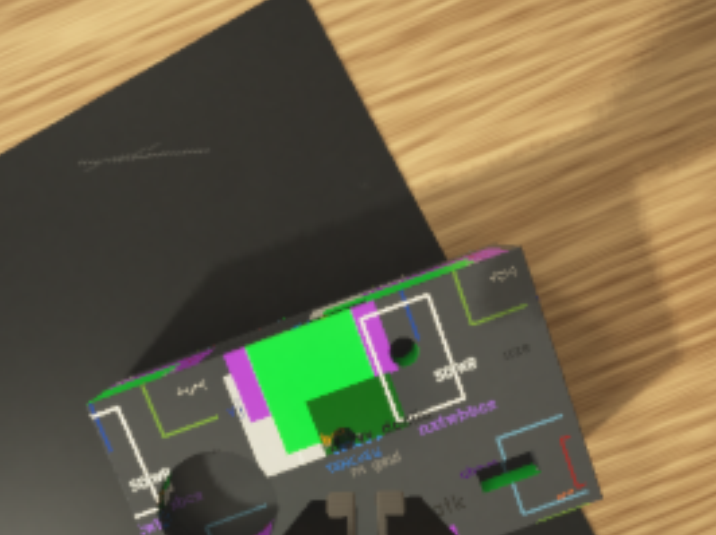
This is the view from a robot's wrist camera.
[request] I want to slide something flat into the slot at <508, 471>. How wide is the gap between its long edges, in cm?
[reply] 0.7
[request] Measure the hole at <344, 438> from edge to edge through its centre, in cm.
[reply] 0.7
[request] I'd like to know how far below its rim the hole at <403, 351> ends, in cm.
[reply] 1.2
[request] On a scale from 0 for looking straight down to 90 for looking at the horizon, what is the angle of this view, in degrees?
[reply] 4
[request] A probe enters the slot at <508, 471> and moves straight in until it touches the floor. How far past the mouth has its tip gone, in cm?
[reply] 0.7
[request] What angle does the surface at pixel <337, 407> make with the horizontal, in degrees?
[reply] 0
